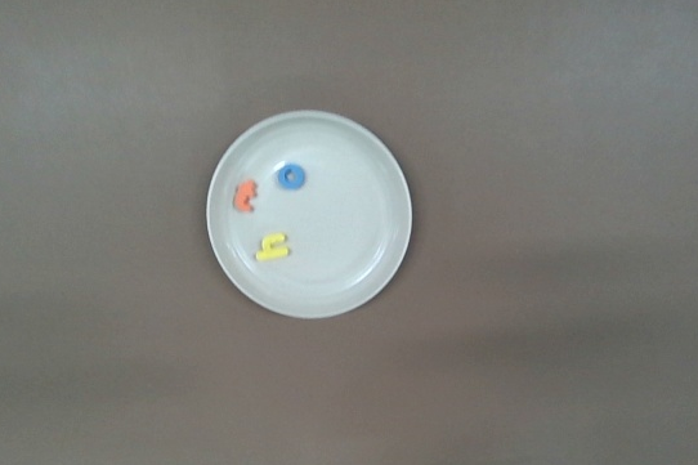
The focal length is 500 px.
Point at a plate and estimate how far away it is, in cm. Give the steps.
Position in the image: (311, 214)
Edge pixels: (309, 111), (309, 317)
Span in the image = 317 − 111 = 206 px
Physical span ≈ 20.0 cm
Distance from the camera = focal length × physical span / span in the image = 500 × 20.0 / 206 = 48.5 cm
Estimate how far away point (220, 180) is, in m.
0.476
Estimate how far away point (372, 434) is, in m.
0.581
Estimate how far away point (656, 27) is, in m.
0.457
